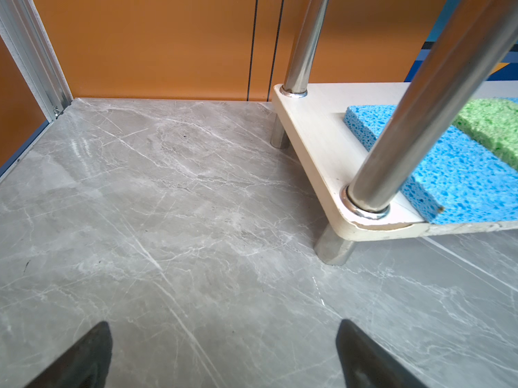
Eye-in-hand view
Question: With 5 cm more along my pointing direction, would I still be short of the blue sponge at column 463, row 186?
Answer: Yep.

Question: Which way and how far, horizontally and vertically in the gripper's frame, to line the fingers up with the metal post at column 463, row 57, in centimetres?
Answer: It's 8.9 cm right and 9.4 cm up in the gripper's frame.

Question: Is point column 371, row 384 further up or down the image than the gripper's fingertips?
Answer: Point column 371, row 384 is further down in the image.

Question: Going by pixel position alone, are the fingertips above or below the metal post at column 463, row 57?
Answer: In the picture, the fingertips are below the metal post at column 463, row 57.

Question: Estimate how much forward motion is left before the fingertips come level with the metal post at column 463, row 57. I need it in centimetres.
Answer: Still 3.5 cm.

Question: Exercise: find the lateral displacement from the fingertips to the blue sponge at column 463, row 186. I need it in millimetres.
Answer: Roughly 151 mm right.

